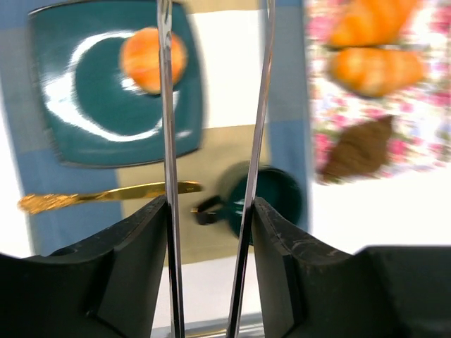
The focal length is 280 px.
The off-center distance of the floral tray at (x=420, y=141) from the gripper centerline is twelve inches to the right.
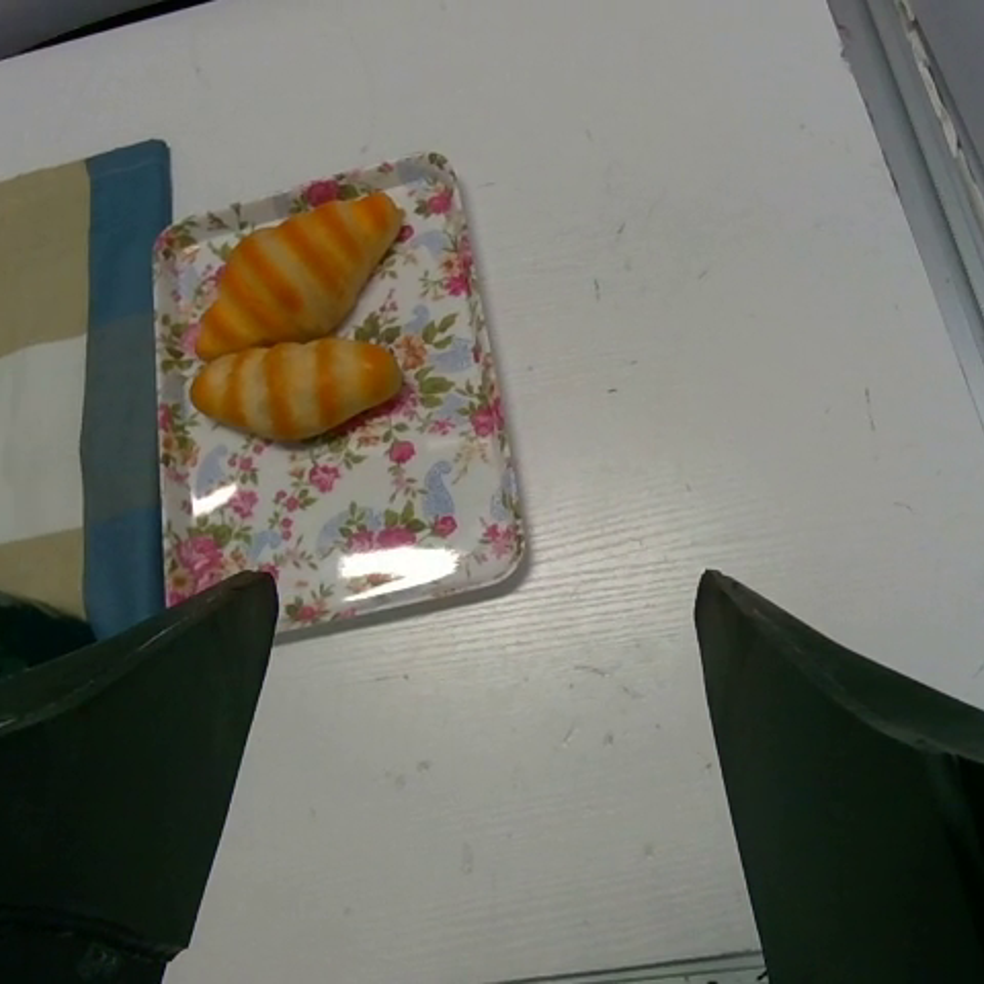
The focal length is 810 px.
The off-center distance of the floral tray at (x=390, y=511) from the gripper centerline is three inches to the left.
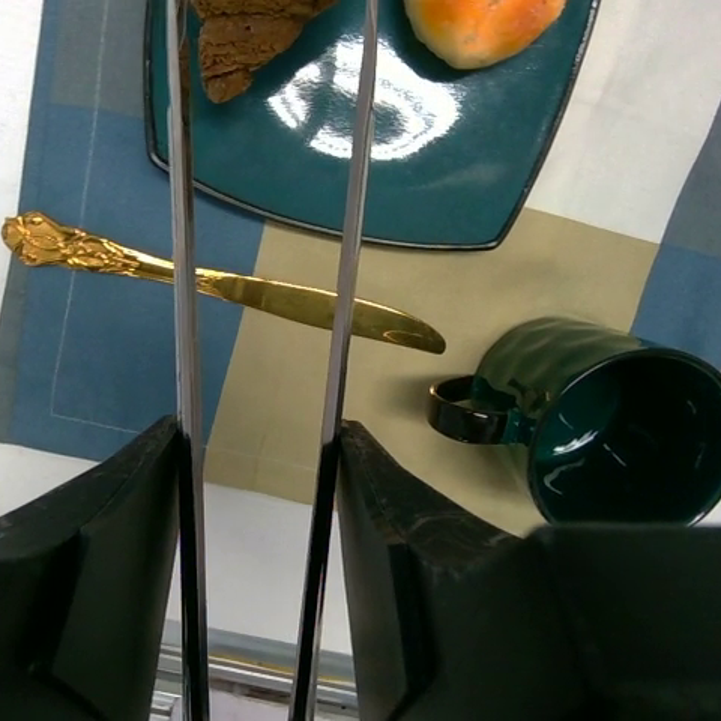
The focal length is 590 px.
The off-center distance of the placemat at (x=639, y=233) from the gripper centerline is seven inches to the right.
